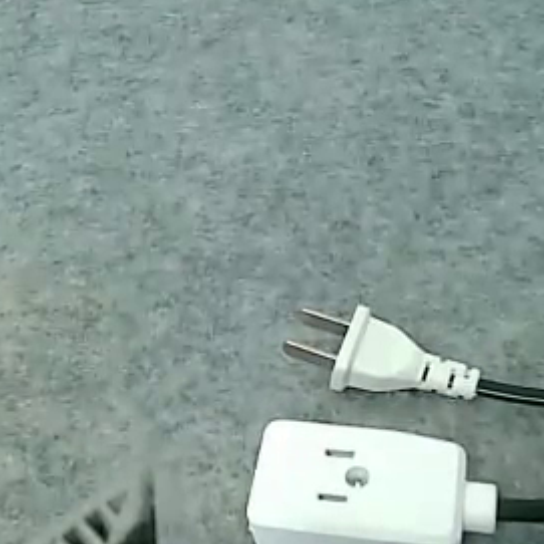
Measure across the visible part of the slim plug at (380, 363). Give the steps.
Real size ≈ 2.0 cm
Edges: (379, 391), (384, 321)
Apparent size = √((384 − 379)² + (391 − 321)²) = 70 px
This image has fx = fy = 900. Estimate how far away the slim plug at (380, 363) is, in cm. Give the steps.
Distance from the camera = focal length × real size / apparent size = 900 × 2.0 / 70 = 25.7 cm
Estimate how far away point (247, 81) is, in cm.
34.8
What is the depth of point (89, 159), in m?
0.326
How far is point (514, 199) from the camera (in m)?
0.299
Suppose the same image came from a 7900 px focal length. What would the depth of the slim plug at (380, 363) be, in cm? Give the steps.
Distance from the camera = focal length × real size / apparent size = 7900 × 2.0 / 70 = 225.7 cm
